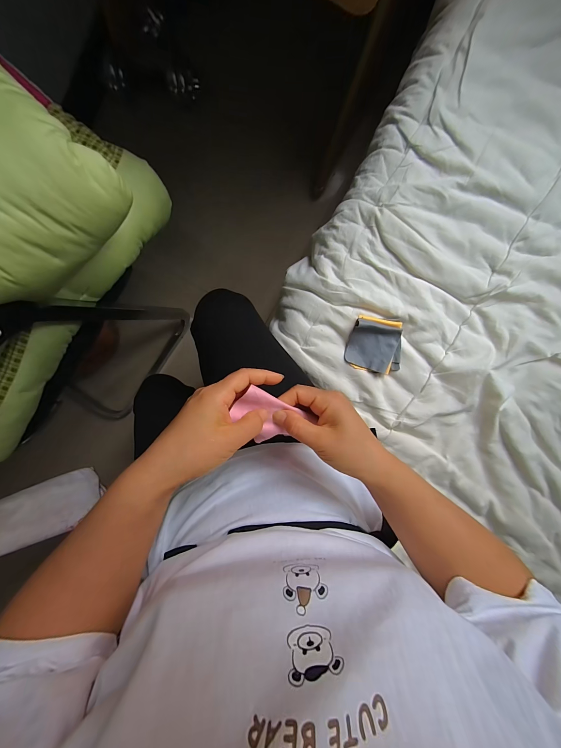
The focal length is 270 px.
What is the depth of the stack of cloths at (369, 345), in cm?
46.0
